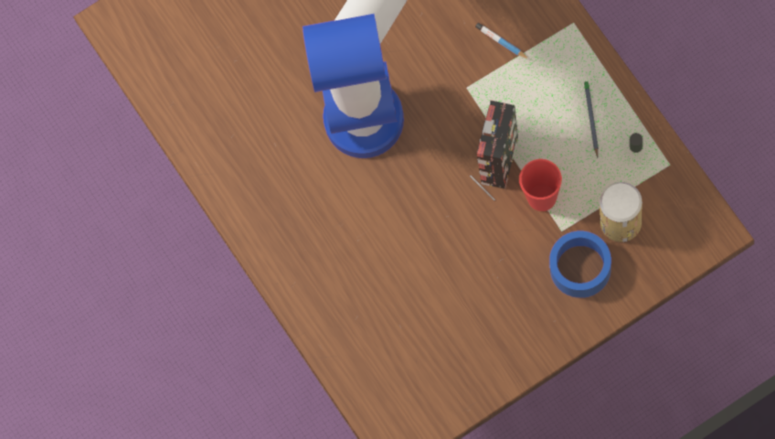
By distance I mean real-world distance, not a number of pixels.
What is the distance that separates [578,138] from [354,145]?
1.198 feet

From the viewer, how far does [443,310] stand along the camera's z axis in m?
5.236

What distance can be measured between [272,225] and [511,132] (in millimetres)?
425

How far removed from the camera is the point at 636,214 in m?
5.135

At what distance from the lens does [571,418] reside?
19.143ft

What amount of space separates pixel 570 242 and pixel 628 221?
0.407 feet

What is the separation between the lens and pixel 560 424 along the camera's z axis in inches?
229.64

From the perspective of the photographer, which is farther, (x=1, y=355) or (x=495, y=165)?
(x=1, y=355)

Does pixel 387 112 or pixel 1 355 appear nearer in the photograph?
pixel 387 112

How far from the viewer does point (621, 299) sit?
5.220 metres

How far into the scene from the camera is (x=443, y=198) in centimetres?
528.9

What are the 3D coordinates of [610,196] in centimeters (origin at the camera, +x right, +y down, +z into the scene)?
(35.2, -3.7, 514.3)

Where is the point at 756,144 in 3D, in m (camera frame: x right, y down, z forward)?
(0.672, -0.136, 5.955)

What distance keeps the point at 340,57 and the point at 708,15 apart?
4.716 feet

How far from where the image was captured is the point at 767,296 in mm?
5873

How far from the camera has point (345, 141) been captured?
5291 millimetres
